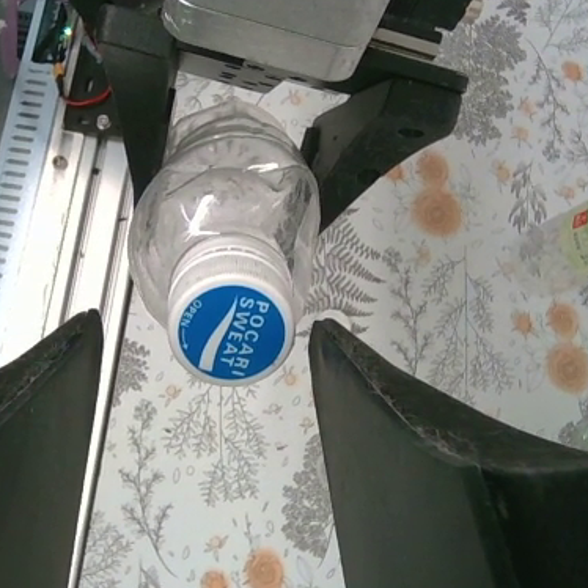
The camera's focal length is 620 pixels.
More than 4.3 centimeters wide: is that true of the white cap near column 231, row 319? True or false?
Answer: False
